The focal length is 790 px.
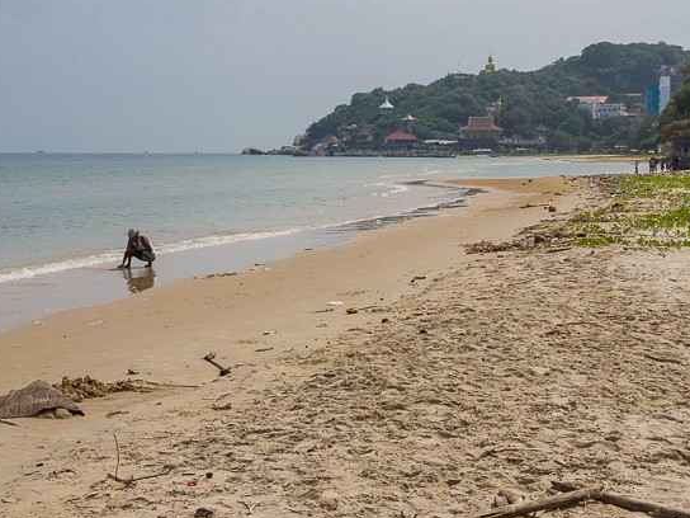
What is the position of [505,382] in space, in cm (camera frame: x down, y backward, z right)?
(101, -663, 129)

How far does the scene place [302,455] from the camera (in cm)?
535

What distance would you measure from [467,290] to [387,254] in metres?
7.92

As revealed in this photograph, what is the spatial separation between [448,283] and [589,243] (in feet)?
13.0

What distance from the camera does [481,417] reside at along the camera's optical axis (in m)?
5.92

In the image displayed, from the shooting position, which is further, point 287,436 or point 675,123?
point 675,123

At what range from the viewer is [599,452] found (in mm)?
5358

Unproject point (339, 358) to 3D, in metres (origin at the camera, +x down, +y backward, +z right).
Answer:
(0.98, -7.84, -0.06)

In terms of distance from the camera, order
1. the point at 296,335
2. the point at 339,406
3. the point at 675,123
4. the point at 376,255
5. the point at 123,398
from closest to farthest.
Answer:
the point at 339,406 → the point at 123,398 → the point at 296,335 → the point at 376,255 → the point at 675,123

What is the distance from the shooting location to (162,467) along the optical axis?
531 cm

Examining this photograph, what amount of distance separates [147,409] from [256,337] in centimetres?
315

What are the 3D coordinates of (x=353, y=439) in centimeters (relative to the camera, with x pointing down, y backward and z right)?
(126, -556, 5)

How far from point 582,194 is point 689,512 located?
32760 mm

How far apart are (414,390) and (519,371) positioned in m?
1.01

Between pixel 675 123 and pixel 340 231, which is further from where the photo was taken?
pixel 675 123

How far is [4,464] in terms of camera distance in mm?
5903

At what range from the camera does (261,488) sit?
191 inches

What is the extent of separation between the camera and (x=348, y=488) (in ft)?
15.9

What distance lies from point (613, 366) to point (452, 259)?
31.1 ft

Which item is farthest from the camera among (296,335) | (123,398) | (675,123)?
(675,123)

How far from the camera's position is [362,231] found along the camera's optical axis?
2662cm

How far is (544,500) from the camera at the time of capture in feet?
15.3

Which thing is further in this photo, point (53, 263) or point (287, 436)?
point (53, 263)
